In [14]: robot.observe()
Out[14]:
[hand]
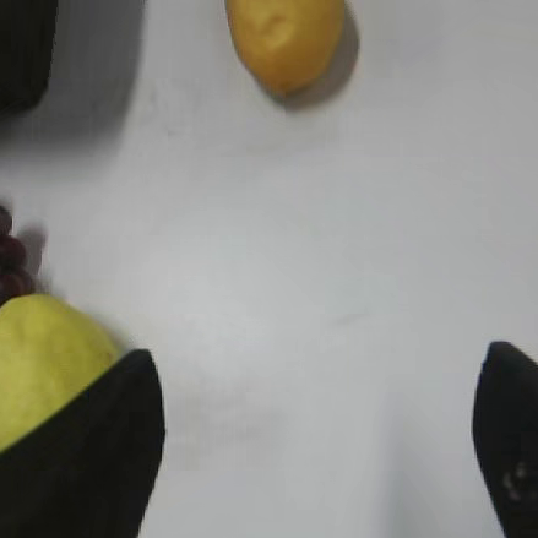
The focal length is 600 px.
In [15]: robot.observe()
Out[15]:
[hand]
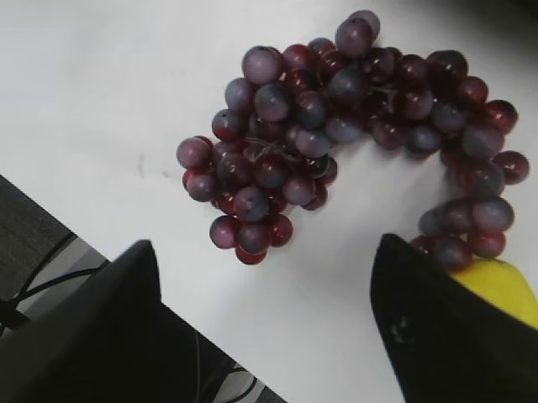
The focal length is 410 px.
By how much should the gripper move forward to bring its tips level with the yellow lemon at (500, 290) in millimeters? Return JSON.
{"value_mm": 49}
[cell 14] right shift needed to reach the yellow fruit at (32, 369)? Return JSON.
{"value": false}
